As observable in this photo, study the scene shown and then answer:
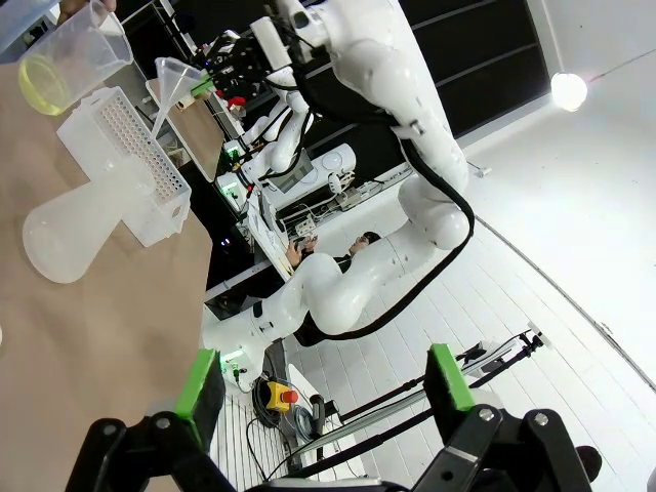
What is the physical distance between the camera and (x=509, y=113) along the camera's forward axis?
4.430 m

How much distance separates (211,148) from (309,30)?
5.781 feet

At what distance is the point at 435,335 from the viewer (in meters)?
2.686

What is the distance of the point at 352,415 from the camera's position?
4.960ft

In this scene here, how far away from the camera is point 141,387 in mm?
414

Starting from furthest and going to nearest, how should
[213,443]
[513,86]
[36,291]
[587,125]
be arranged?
[513,86] → [587,125] → [213,443] → [36,291]

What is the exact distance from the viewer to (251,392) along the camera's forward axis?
0.966 metres

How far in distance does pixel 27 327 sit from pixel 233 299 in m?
2.691

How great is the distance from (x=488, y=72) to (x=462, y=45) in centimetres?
51.9

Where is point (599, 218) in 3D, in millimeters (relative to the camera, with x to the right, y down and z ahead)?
(2222, -272, 2449)

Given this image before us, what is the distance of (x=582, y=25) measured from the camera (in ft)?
9.475

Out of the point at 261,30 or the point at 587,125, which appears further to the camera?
the point at 587,125

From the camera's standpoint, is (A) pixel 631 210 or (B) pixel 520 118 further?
(B) pixel 520 118

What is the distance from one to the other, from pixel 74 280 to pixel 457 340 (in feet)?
8.447

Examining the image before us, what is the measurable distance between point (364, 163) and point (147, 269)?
4.116m

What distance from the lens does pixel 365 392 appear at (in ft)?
8.634

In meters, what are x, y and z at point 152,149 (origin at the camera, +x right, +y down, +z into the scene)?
(-0.364, -0.215, 0.700)

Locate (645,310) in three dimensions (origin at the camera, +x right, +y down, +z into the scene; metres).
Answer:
(2.025, 0.367, 1.711)

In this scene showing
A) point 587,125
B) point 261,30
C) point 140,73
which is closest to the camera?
point 261,30

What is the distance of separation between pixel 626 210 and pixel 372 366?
246.3 cm

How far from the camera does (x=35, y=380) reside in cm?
25.9

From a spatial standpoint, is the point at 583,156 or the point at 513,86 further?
the point at 513,86

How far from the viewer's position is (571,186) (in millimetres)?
2901
